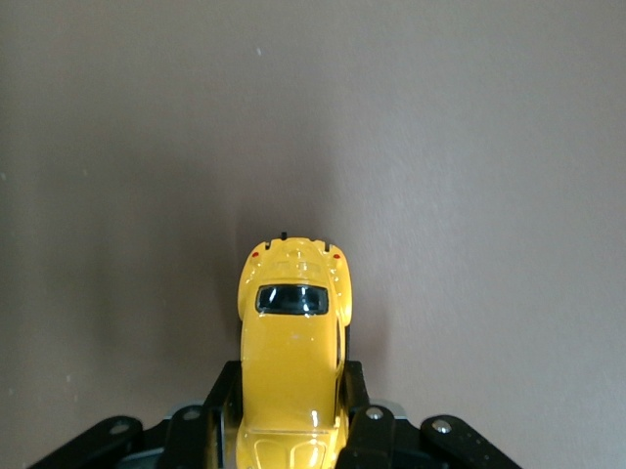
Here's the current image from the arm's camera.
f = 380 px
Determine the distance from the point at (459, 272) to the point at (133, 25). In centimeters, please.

~17.5 cm

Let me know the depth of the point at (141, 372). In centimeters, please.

~17.1 cm

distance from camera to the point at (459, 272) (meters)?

~0.166 m

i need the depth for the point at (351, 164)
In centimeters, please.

~16.3 cm

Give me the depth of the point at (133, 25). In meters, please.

~0.159 m

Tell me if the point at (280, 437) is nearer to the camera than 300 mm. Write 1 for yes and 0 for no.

1

